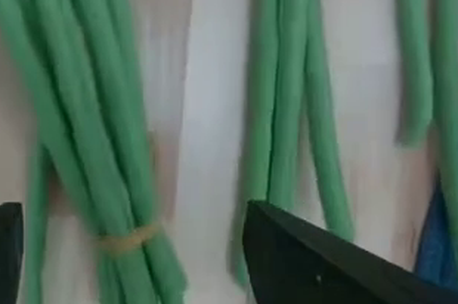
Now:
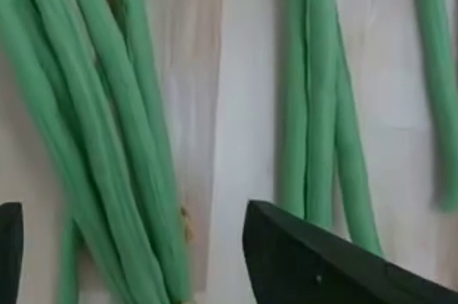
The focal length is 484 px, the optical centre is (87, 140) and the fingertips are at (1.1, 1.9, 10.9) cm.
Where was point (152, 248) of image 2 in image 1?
[122, 178]
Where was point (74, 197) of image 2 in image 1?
[46, 125]
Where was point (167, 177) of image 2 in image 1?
[138, 115]
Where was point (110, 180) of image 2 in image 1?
[83, 119]
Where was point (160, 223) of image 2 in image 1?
[130, 156]
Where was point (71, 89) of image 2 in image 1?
[44, 21]
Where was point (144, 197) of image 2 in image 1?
[115, 134]
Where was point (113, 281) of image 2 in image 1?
[82, 209]
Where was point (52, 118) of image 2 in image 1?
[24, 49]
